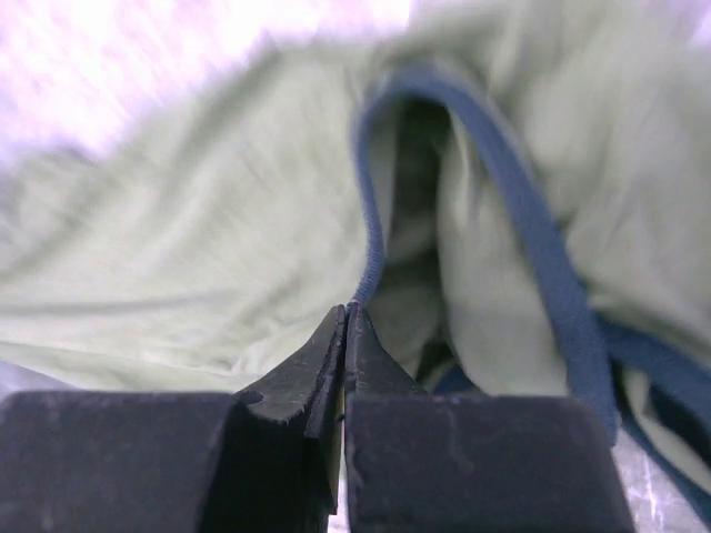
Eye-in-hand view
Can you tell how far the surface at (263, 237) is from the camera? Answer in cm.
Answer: 28.1 centimeters
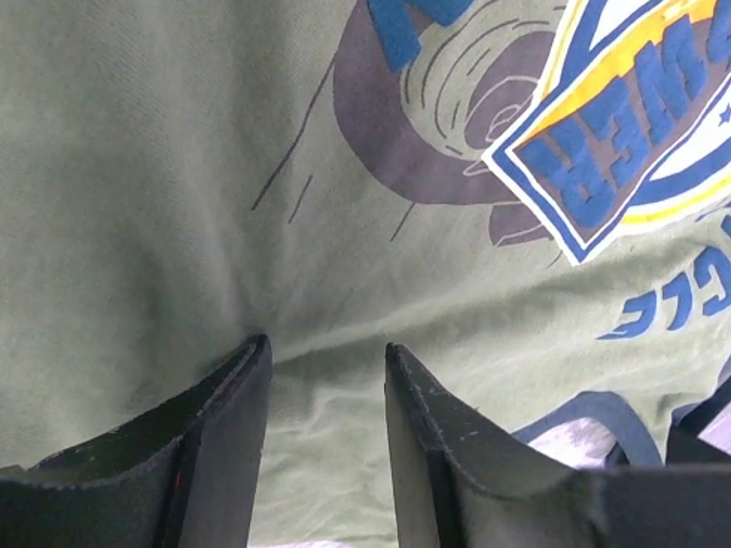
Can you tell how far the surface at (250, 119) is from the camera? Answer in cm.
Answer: 11.1 centimeters
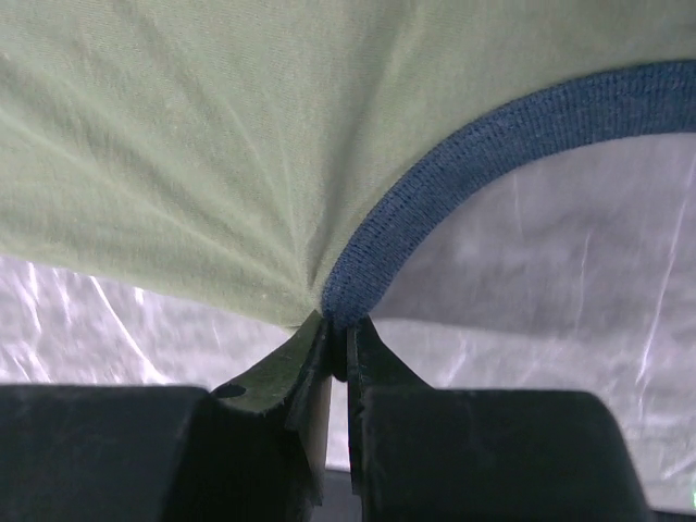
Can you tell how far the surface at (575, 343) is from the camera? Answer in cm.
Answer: 14.5 centimeters
